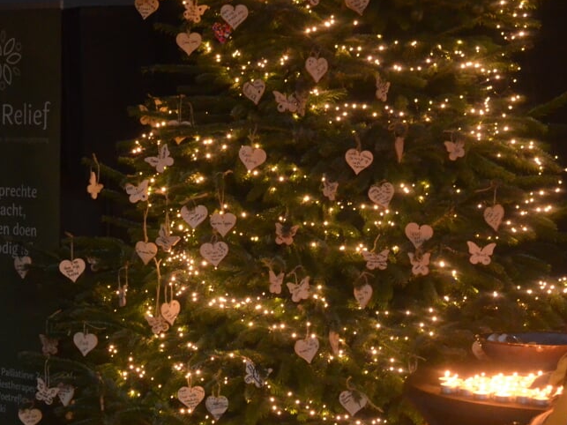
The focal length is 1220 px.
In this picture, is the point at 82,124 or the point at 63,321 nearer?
the point at 63,321

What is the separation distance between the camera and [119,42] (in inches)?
200

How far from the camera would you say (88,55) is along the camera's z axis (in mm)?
5007

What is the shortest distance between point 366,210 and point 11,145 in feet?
6.16

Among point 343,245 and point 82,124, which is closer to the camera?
point 343,245

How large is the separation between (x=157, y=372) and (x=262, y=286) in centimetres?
41

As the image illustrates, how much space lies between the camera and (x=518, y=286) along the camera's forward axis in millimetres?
3675

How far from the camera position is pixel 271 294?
11.7 feet

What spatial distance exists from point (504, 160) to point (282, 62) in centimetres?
81

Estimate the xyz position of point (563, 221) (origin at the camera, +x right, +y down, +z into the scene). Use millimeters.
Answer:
(974, 34, 4329)

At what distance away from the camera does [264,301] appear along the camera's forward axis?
357 cm

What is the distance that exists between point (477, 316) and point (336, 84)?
2.61 feet

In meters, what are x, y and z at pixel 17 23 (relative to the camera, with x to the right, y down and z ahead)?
(-1.06, -0.75, 4.82)

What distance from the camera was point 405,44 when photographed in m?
3.64

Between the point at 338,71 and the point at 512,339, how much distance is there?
105 centimetres

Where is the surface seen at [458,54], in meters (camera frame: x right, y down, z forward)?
(0.51, -0.47, 3.67)

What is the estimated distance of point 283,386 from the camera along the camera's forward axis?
3548 mm

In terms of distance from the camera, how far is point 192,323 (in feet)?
12.1

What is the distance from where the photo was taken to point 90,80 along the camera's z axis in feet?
16.5

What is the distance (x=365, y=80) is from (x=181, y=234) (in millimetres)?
727
